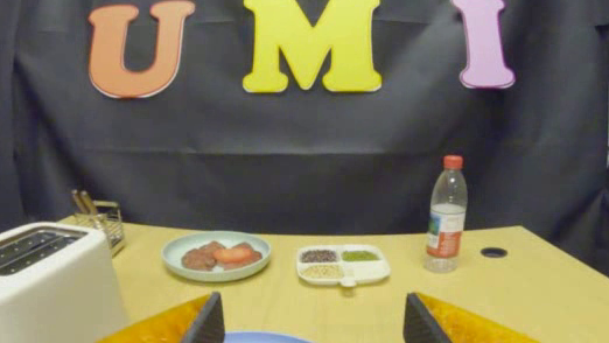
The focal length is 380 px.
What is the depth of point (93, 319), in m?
0.286
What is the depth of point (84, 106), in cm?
91.1
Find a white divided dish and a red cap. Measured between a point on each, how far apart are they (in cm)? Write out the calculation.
White divided dish: at (342, 264), depth ≈ 64.5 cm
Red cap: at (453, 163), depth ≈ 60.5 cm
Offset across the image ≈ 28.1 cm
Depth offset = 64.5 - 60.5 = 4.0 cm
Distance = √(offset across the image² + depth offset²) = √(28.1² + 4.0²) = 28.4 cm
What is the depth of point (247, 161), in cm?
95.6
